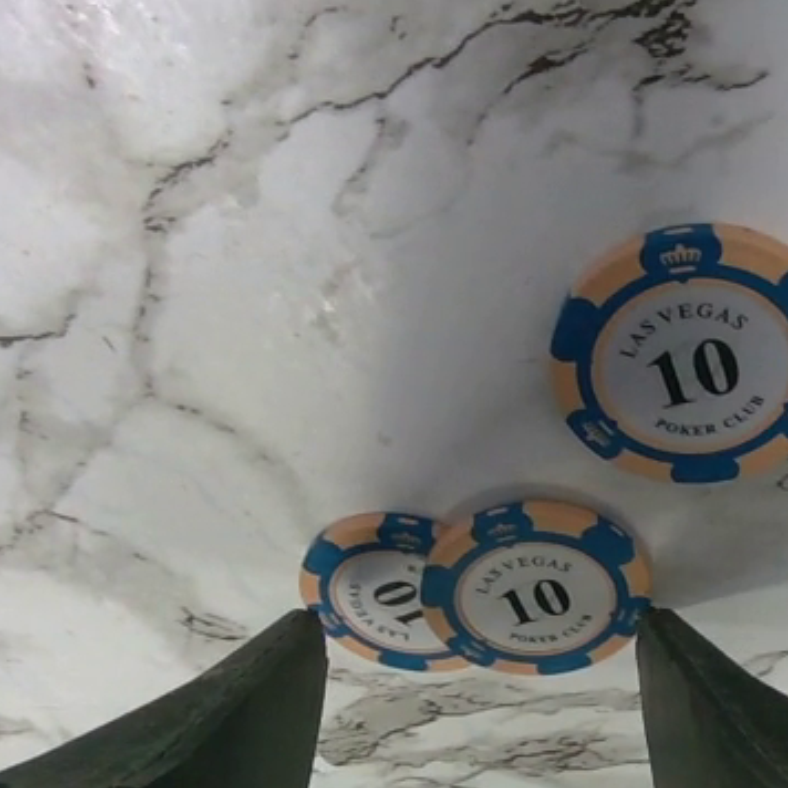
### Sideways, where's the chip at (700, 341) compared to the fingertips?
Best guess: 1.2 in right.

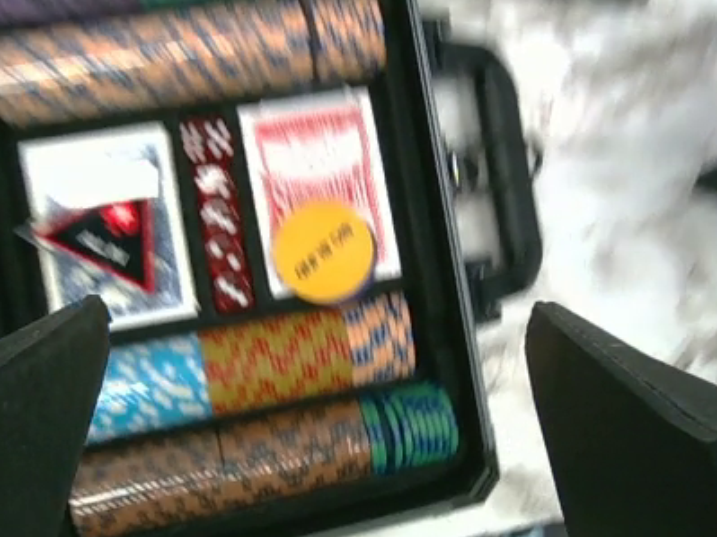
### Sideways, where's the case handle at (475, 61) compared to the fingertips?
Best guess: 2.8 in right.

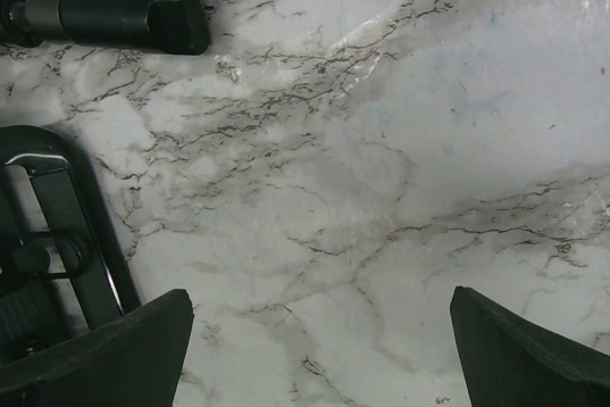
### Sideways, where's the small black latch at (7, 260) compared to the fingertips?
Best guess: 6.7 in left.

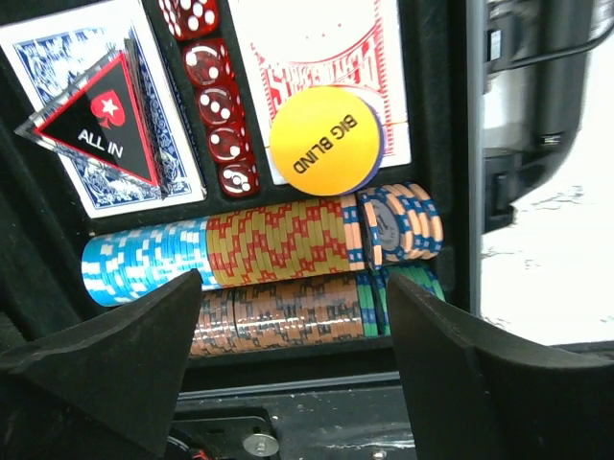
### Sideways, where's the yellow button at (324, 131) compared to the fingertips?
Best guess: 0.5 in right.

